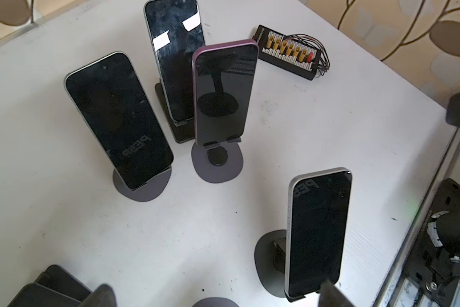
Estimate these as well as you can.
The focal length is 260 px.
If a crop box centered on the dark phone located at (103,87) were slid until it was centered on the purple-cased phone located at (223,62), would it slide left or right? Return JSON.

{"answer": "right"}

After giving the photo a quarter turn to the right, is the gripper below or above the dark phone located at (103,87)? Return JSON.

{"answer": "below"}

